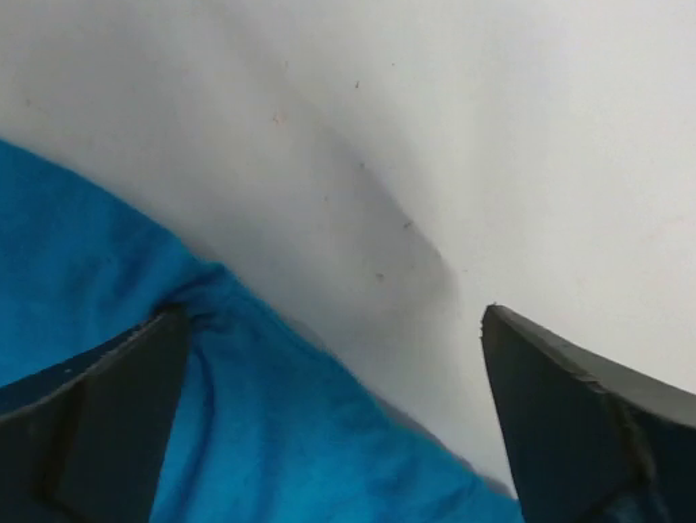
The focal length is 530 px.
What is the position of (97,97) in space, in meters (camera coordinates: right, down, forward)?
(-0.069, -0.045, 0.143)

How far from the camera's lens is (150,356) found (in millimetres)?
116

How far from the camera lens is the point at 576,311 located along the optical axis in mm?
187

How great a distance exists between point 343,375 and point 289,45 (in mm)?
101

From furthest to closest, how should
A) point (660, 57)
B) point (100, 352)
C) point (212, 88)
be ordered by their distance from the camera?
point (660, 57) > point (212, 88) > point (100, 352)

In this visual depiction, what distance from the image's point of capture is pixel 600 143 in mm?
172

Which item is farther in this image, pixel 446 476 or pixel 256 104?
pixel 446 476

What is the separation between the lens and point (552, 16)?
0.525 ft

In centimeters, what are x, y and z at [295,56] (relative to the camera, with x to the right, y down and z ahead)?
(-1.5, -5.8, 14.9)

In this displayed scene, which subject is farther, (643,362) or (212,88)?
(643,362)

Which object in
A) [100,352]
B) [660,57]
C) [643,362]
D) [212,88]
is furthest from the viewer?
[643,362]

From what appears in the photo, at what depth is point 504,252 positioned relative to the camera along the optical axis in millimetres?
176

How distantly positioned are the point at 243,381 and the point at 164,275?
0.041 meters

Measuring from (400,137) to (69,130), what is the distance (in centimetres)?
9.4

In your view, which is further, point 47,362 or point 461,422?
point 461,422

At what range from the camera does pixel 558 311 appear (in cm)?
18.6

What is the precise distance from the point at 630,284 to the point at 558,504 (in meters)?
0.115

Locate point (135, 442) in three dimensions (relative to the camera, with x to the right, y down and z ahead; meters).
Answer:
(-0.043, 0.037, 0.107)

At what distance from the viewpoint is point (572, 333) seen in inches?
7.44

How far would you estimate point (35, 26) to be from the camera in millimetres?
136

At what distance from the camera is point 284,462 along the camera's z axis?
0.174 m

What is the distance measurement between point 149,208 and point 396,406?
104 millimetres

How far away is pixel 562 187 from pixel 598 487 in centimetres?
11.4
